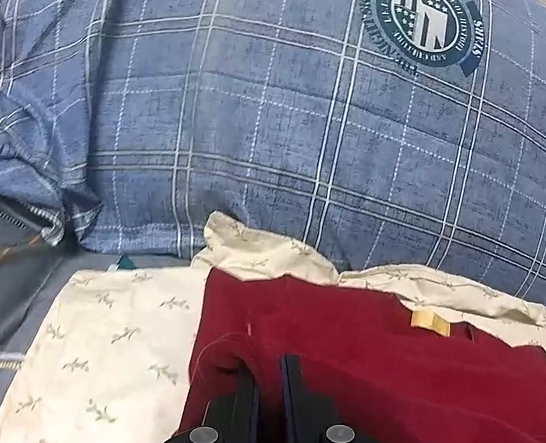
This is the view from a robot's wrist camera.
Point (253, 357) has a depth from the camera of 0.115 meters.
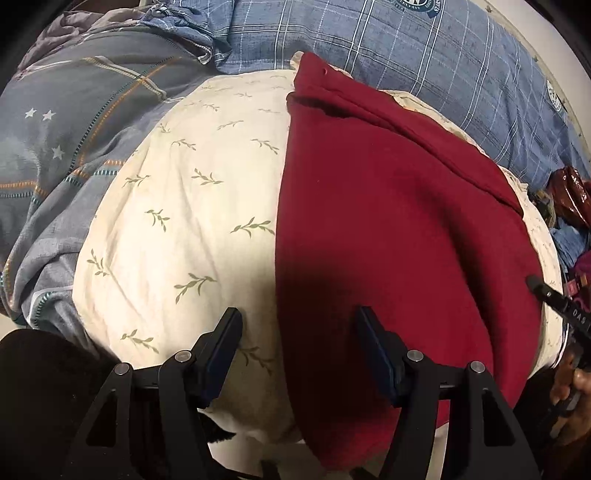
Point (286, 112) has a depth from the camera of 0.216 meters.
